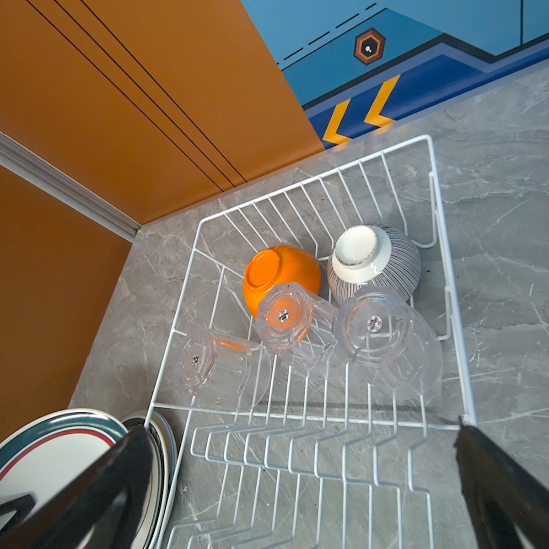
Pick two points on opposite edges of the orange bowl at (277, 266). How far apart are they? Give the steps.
True size ~ 10.1 cm
Edges: (244, 290), (317, 262)
Size in the image = sqrt((317 - 244)**2 + (290 - 262)**2) = 78 px
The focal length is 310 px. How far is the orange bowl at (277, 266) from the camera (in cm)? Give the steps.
Depth = focal length * true size / size in the image = 310 * 10.1 / 78 = 40.1 cm
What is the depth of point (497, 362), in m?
0.295
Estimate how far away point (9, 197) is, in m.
0.668
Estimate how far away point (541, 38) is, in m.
0.422
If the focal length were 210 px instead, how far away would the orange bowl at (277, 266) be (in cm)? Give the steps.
Depth = focal length * true size / size in the image = 210 * 10.1 / 78 = 27.2 cm
